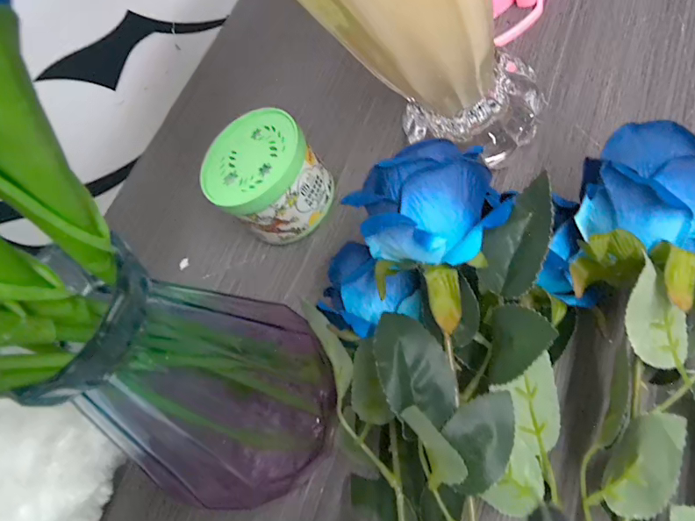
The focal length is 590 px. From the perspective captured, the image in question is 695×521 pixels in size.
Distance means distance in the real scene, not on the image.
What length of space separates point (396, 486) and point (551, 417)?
0.078 m

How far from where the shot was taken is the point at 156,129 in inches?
21.76

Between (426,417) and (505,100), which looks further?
(505,100)

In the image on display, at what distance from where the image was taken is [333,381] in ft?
0.982

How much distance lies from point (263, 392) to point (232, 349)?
0.023 metres

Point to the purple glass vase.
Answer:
(222,407)

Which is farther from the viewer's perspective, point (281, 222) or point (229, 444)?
point (281, 222)

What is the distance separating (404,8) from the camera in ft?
0.819

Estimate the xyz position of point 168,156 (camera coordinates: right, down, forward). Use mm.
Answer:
(-139, -81, 497)

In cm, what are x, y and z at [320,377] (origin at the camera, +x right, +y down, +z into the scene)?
(-1.0, 5.2, 29.7)

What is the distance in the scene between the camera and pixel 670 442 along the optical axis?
0.192 m

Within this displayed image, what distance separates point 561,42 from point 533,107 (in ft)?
0.175

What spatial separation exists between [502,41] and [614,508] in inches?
11.28

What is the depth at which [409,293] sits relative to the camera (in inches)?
10.76

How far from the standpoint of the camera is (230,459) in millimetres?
262

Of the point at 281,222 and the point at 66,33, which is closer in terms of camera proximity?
the point at 281,222

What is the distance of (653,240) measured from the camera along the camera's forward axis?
8.22 inches

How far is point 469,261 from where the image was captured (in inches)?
9.56
